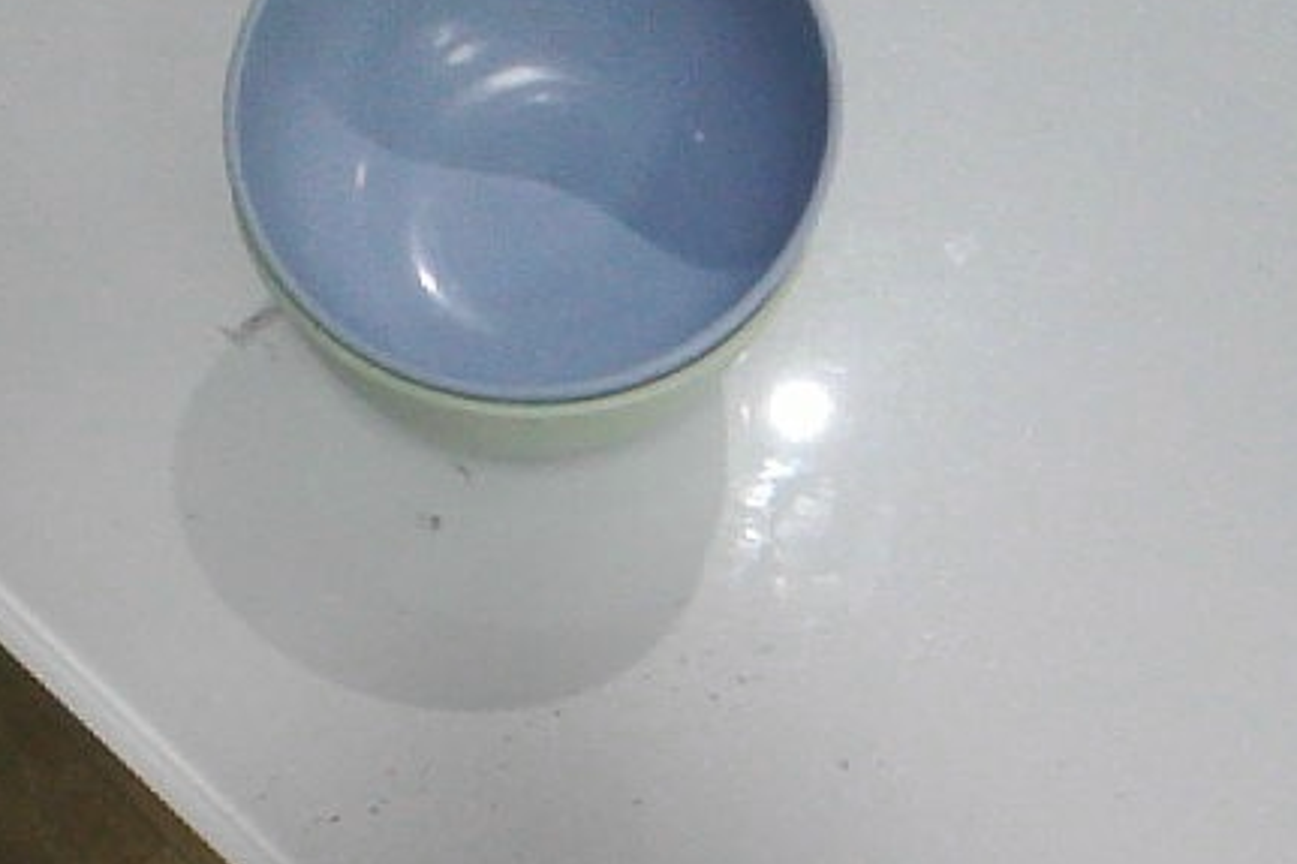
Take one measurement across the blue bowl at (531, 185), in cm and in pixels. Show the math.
Real size ≈ 12.9 cm
Edge pixels: (233, 182), (823, 182)
Size in the image = 823 − 233 = 590 px
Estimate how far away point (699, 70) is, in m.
0.363
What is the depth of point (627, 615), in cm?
36.5
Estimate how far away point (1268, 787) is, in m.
0.355
